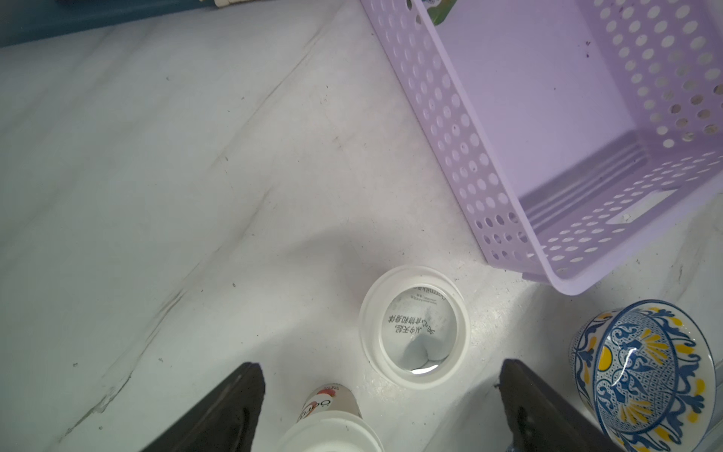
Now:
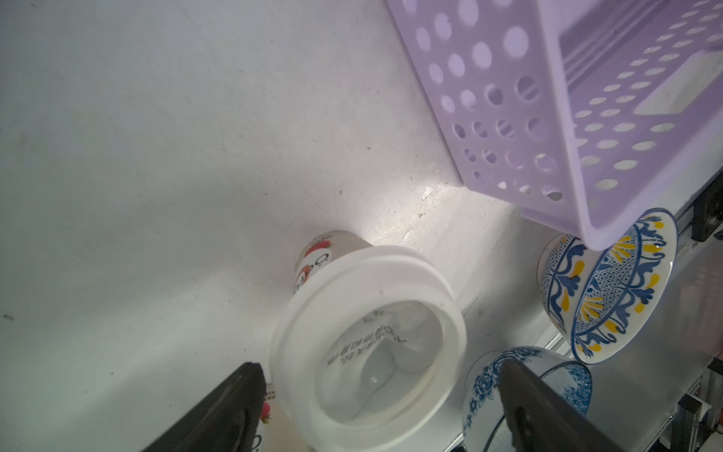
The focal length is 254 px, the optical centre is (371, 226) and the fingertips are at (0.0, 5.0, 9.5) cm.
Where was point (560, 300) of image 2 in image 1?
[583, 374]
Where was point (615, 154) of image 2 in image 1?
[587, 244]
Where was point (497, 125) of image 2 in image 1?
[496, 218]
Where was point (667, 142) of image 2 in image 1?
[618, 237]
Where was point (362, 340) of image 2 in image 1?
[408, 319]
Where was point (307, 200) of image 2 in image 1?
[383, 255]
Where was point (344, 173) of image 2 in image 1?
[406, 242]
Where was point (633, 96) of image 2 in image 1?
[609, 214]
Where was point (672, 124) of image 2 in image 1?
[626, 228]
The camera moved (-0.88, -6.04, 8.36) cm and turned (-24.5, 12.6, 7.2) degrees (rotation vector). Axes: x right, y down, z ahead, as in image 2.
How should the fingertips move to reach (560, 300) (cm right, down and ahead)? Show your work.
Match in image 1: (583, 374)
Lens distortion: small
Without the rotation = (583, 374) rotated by (24.5, -12.6, -7.2) degrees = (492, 224)
Parallax in y = 224 - 300 = -76 px
Pixels from centre = 224 - 226 = -2 px
Depth = (focal length * move down - pixels from centre * move ahead) / parallax = (254 * (-6.04) - (-2) * 8.36) / (-76) = (-1534.16 - (-16.72)) / (-76) = -1517.44 / (-76) = 20.0 cm
Right of the camera ≈ 14.9 cm
Down from the camera ≈ 5.4 cm
Offset = (right, down, depth) - fingertips = (14.9, 5.4, 20.0) - (0.0, 5.0, 9.5) = (14.9, 0.4, 10.5) cm
If I closed now, would that point be between the fingertips? no
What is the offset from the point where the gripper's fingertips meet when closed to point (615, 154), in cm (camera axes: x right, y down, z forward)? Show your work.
Match in image 1: (587, 244)
Lens distortion: small
Without the rotation = (587, 244) rotated by (24.5, -12.6, -7.2) degrees = (511, 114)
Parallax in x = 511 - 615 = -104 px
Pixels from centre = 511 - 371 = 140 px
Depth = (focal length * move right - pixels from centre * move ahead) / parallax = (254 * (-0.88) - 140 * 8.36) / (-104) = (-223.52 - 1170.4) / (-104) = -1393.92 / (-104) = 13.4 cm
Right of the camera ≈ 12.9 cm
Down from the camera ≈ -3.6 cm
Offset = (right, down, depth) - fingertips = (12.9, -3.6, 13.4) - (0.0, 5.0, 9.5) = (12.9, -8.6, 3.9) cm
If I closed now, would that point be between the fingertips? no
